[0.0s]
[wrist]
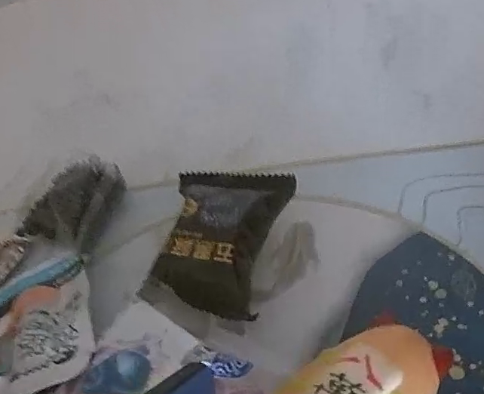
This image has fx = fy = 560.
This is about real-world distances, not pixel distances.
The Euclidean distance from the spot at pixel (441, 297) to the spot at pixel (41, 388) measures 0.163 m.
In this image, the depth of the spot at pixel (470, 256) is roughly 0.234 m.
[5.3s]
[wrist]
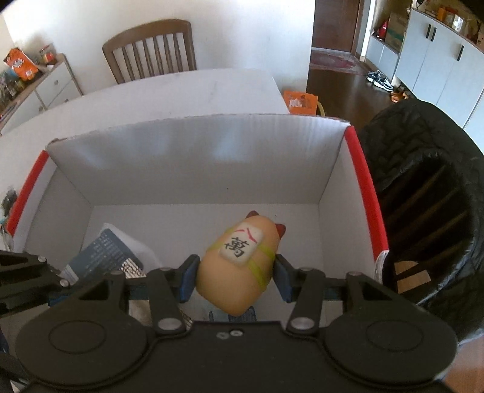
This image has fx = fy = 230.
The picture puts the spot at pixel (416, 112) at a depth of 0.321 m.
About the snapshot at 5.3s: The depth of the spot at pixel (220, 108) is 0.330 m.
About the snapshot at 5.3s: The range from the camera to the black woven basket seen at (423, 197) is 0.379 m.
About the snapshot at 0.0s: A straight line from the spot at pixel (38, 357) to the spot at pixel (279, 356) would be 0.097 m long.
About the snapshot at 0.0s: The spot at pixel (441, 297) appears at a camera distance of 0.223 m.
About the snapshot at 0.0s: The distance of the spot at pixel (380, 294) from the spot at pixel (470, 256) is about 0.045 m.
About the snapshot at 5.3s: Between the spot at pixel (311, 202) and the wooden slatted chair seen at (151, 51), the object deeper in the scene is the wooden slatted chair seen at (151, 51).
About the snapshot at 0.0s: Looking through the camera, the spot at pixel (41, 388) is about 0.182 m away.
